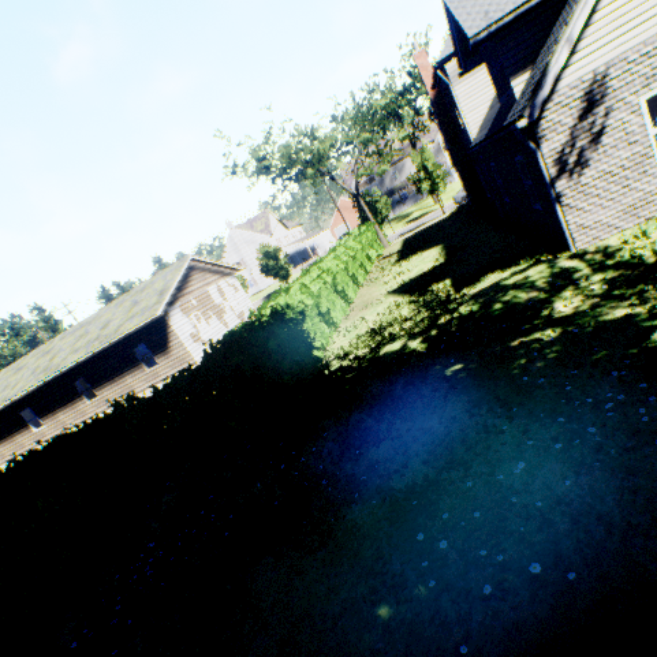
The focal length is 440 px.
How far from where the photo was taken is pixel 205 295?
95.7 ft

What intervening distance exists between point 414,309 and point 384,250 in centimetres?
2448

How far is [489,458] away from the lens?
17.8 ft

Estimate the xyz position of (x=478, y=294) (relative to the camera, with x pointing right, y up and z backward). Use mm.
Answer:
(3814, 826, -10887)

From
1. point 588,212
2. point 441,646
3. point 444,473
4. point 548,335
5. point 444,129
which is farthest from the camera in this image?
point 444,129

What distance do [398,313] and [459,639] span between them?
39.6ft

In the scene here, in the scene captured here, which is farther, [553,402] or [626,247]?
[626,247]

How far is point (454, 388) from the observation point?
7.65 m

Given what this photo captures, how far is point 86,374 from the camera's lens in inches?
1059

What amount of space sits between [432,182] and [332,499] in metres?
44.0

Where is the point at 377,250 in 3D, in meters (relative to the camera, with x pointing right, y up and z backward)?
(4.07, 6.05, -35.36)

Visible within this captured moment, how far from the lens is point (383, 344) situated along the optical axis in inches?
477

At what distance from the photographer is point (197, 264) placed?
30.1m

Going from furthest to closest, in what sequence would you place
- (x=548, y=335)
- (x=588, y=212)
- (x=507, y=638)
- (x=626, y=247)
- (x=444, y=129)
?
(x=444, y=129)
(x=588, y=212)
(x=626, y=247)
(x=548, y=335)
(x=507, y=638)

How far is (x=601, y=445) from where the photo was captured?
4595 mm

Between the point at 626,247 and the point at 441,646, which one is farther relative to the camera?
the point at 626,247

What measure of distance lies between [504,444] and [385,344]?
6.61 metres

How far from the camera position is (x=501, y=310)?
30.6ft

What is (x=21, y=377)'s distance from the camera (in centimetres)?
2947

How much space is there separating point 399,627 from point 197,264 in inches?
1128

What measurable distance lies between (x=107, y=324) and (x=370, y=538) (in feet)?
85.5

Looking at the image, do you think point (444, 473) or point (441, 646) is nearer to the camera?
point (441, 646)

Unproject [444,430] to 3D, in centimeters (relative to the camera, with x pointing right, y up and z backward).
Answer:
(179, -157, -643)
